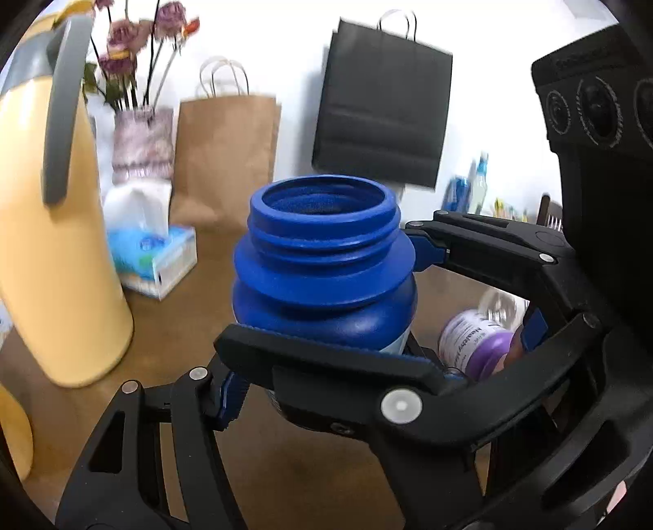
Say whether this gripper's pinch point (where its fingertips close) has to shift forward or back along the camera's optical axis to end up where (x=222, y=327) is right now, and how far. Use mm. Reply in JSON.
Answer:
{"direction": "forward", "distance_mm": 113}

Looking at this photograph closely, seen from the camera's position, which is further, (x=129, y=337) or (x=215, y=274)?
(x=215, y=274)

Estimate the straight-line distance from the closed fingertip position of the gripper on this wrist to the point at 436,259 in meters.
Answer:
0.067

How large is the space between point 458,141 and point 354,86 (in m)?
0.404

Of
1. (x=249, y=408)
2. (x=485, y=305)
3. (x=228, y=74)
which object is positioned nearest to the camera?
(x=249, y=408)

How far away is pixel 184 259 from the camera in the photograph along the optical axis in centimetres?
30.2

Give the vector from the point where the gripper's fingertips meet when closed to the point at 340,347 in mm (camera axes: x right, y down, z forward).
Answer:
(4, -17, -81)

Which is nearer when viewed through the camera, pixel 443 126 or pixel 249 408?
pixel 249 408

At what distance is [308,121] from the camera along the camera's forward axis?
1.590 ft

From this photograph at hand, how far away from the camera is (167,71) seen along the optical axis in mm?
332

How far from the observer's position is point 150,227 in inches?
10.26

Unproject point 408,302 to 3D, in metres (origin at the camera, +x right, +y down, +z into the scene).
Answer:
(0.027, 0.013, 0.076)

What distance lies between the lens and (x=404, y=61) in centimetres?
34.8

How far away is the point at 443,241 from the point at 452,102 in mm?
680

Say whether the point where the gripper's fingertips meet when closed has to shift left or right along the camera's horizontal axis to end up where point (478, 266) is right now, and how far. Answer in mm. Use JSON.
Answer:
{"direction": "right", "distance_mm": 65}

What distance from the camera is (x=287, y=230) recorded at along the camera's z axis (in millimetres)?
63

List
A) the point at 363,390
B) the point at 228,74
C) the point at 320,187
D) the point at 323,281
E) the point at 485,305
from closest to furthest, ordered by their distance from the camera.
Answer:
the point at 363,390 < the point at 323,281 < the point at 320,187 < the point at 485,305 < the point at 228,74

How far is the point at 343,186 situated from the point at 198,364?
0.203m

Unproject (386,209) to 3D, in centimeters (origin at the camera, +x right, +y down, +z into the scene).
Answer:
(1.7, -1.4, 6.6)

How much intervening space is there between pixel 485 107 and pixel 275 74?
62.0cm

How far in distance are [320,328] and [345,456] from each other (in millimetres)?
149

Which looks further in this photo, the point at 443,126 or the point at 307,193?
the point at 443,126

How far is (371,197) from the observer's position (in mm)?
80

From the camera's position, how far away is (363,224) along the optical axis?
6.3 cm

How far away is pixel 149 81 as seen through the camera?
0.256 meters

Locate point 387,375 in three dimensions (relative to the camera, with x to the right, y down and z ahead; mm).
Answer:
(11, 21, 42)

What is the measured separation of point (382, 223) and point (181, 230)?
32.1 centimetres
